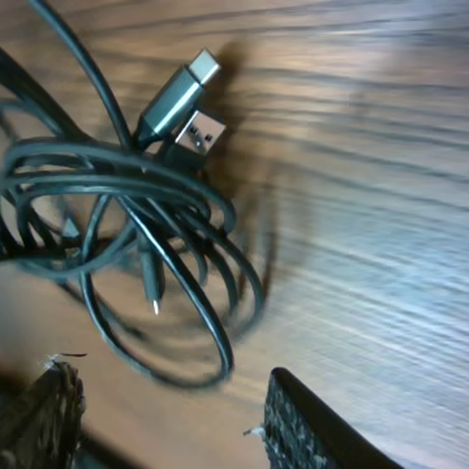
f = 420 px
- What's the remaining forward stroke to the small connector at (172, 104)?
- 7 cm
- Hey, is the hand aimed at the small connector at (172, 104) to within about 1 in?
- no
